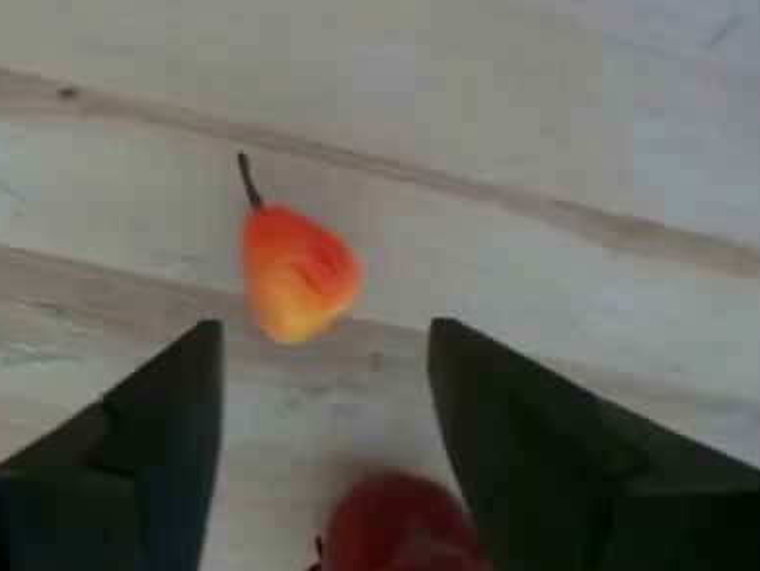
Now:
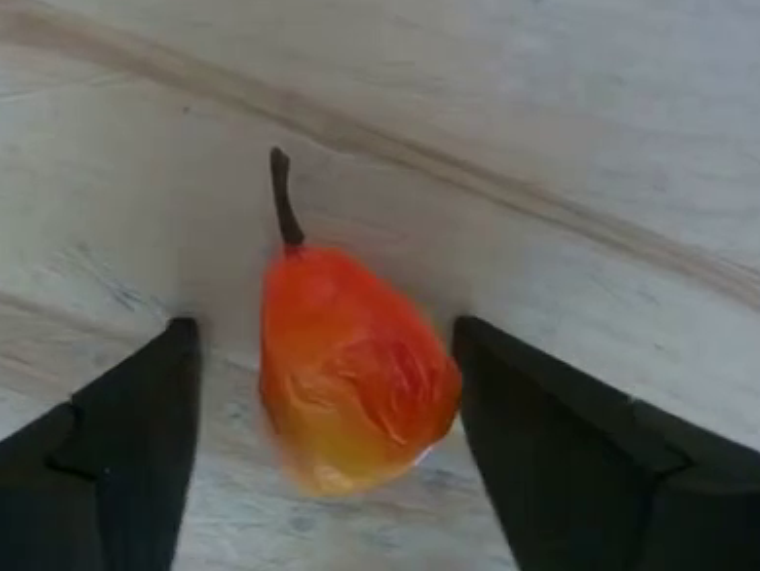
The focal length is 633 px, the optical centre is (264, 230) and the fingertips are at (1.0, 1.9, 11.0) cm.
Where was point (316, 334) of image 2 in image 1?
[274, 248]
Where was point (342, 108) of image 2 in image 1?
[276, 129]
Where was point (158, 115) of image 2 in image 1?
[173, 146]
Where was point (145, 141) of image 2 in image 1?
[169, 160]
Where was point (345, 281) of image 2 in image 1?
[288, 219]
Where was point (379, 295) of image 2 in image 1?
[308, 225]
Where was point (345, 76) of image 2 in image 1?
[275, 112]
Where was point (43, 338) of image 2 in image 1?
[119, 291]
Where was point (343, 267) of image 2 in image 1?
[286, 212]
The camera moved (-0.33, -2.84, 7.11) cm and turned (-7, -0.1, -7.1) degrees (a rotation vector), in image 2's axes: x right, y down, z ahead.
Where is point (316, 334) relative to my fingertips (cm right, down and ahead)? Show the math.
Same point in image 1: (274, 248)
Lens distortion: small
With the camera's turn undone = (274, 248) rotated by (7, 0.1, 7.1) degrees = (278, 172)
Shift in y = 172 − 334 = -162 px
Pixels from centre = 172 − 230 = -58 px
Depth = (focal length × move down − pixels from centre × move ahead) ÷ shift = (633 × (-2.84) − (-58) × 7.11) ÷ (-162) = (-1797.72 − (-412.38)) ÷ (-162) = -1385.34 ÷ (-162) = 8.6 cm
Right of the camera = (x − centre x) × depth ÷ focal length = (316 − 264) × 8.6 ÷ 633 = 0.7 cm
Down from the camera = (y − centre y) × depth ÷ focal length = (334 − 230) × 8.6 ÷ 633 = 1.4 cm
From the fingertips = (right, down, depth) − fingertips = (0.7, 1.4, 8.6) − (1.0, 1.9, 11.0) = (-0.3, -0.5, -2.4) cm
Between the fingers? maybe
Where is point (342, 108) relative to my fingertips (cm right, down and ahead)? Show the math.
Same point in image 1: (276, 129)
Lens distortion: small
With the camera's turn undone = (276, 129) rotated by (7, 0.1, 7.1) degrees = (295, 50)
Shift in y = 50 − 108 = -58 px
Pixels from centre = 50 − 230 = -180 px
Depth = (focal length × move down − pixels from centre × move ahead) ÷ shift = (633 × (-2.84) − (-180) × 7.11) ÷ (-58) = (-1797.72 − (-1279.8)) ÷ (-58) = -517.92 ÷ (-58) = 8.9 cm
Right of the camera = (x − centre x) × depth ÷ focal length = (342 − 264) × 8.9 ÷ 633 = 1.1 cm
Down from the camera = (y − centre y) × depth ÷ focal length = (108 − 230) × 8.9 ÷ 633 = -1.7 cm
From the fingertips = (right, down, depth) − fingertips = (1.1, -1.7, 8.9) − (1.0, 1.9, 11.0) = (0.1, -3.6, -2.1) cm
Between the fingers? no
